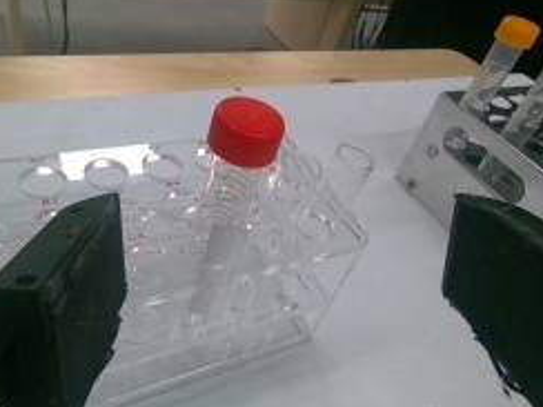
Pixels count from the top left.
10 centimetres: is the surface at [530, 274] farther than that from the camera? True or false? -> False.
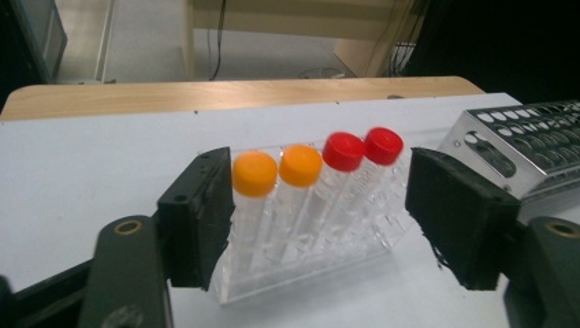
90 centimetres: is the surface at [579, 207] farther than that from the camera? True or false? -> False.
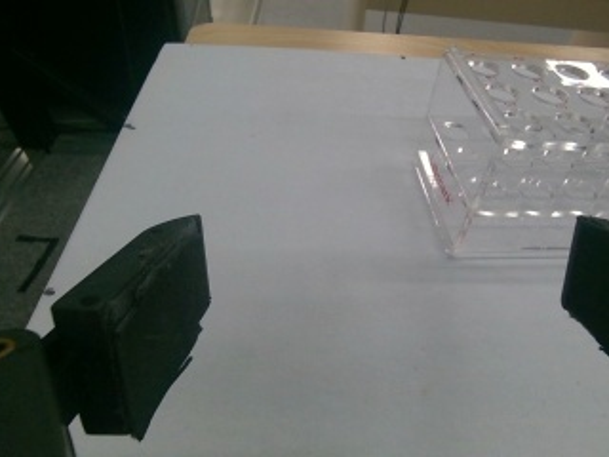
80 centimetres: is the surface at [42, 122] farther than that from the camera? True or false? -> True.
